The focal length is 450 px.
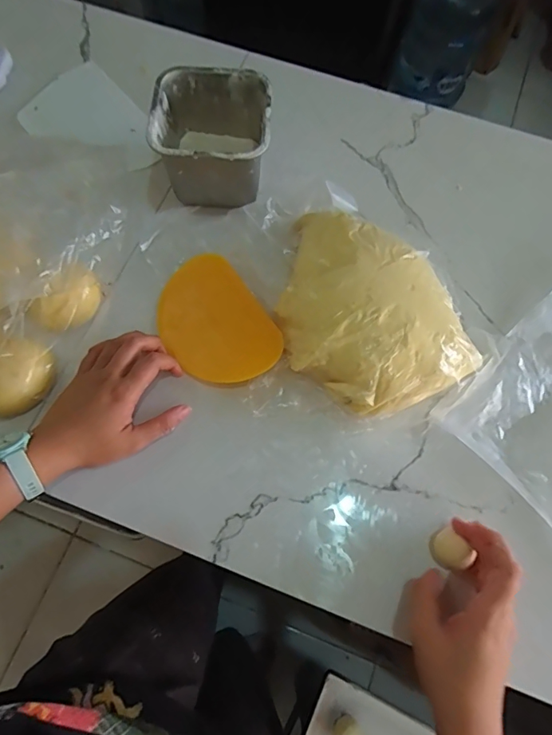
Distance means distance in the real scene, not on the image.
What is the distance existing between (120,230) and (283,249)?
16.2cm

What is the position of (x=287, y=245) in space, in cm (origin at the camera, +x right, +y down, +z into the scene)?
(1.2, -12.7, 47.2)

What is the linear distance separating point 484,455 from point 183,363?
0.295 meters

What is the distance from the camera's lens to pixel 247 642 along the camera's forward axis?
41.30 inches

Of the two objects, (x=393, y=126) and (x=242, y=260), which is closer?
(x=242, y=260)

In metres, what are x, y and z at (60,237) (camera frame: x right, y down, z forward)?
(-0.194, -0.117, 0.408)

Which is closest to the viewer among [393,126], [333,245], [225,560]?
[225,560]

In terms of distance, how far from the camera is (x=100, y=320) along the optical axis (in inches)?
18.04

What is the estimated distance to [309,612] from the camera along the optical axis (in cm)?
106.1

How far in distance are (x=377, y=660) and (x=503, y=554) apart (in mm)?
866

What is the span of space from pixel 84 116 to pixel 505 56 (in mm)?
1783

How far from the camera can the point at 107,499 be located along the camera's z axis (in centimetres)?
39.6

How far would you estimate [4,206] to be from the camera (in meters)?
0.414

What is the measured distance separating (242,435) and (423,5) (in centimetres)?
158.8

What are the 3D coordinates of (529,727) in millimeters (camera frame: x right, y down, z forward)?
(418, 594, 748)

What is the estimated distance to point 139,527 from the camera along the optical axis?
395mm

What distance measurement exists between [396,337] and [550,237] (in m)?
0.250

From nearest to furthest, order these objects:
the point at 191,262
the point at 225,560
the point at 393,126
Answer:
the point at 225,560 < the point at 191,262 < the point at 393,126

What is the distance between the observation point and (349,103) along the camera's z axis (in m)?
0.569

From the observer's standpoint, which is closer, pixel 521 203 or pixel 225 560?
pixel 225 560

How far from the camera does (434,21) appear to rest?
55.12 inches

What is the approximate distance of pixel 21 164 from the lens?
1.469 feet
